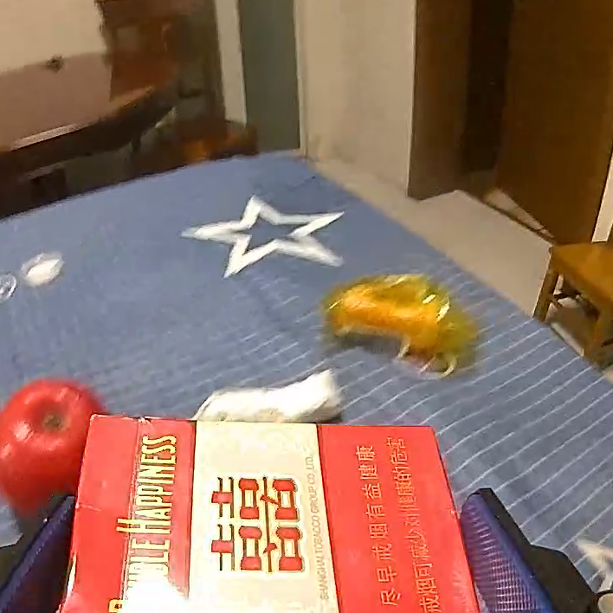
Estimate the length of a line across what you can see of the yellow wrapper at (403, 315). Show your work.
Physical span ≈ 5.0 cm
Edge pixels: (394, 341), (418, 274)
Span in the image = √((418 − 394)² + (341 − 274)²) = 71 px
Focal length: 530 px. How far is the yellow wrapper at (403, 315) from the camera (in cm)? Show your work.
Distance = focal length × physical span ÷ span in the image = 530 × 5.0 ÷ 71 = 37.3 cm
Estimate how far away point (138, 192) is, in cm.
59.2
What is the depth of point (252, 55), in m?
2.101
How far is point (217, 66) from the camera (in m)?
2.073
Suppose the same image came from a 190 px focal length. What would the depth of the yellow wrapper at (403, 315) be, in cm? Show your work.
Distance = focal length × physical span ÷ span in the image = 190 × 5.0 ÷ 71 = 13.4 cm
